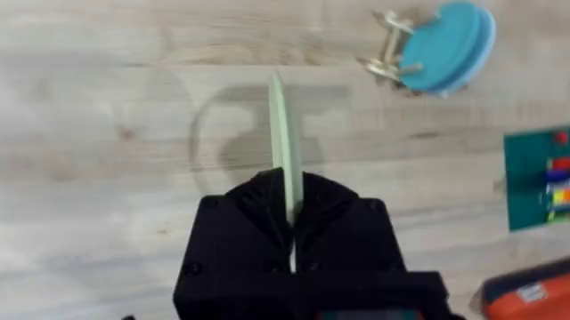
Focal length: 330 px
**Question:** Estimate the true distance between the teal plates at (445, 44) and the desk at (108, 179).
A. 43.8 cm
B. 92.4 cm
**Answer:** A.

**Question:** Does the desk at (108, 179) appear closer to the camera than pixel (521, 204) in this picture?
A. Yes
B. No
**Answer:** A.

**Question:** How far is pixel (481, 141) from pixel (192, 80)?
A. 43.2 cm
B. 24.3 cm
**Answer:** A.

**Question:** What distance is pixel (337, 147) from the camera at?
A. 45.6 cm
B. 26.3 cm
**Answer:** A.

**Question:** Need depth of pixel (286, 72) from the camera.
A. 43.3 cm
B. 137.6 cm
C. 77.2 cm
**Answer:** A.

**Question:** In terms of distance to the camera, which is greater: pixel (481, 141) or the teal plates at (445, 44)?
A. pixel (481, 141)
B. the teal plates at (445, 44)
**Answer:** A.

